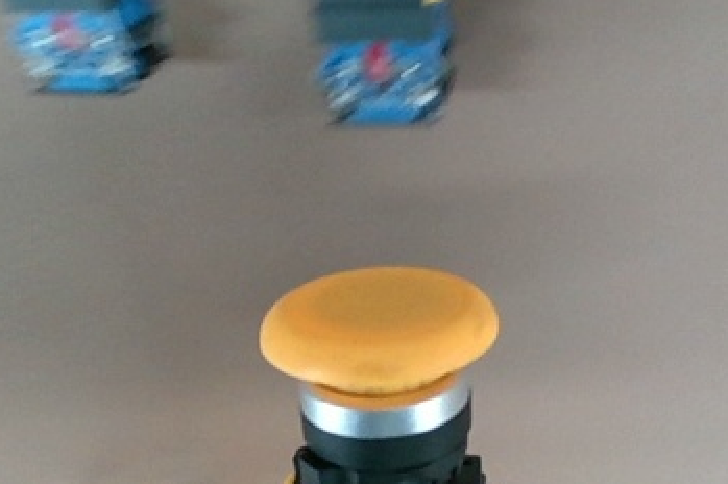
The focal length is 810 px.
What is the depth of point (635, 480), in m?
0.35
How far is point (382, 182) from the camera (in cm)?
28.2
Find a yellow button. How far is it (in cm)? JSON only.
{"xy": [378, 330], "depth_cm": 13.1}
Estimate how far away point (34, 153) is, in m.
0.29
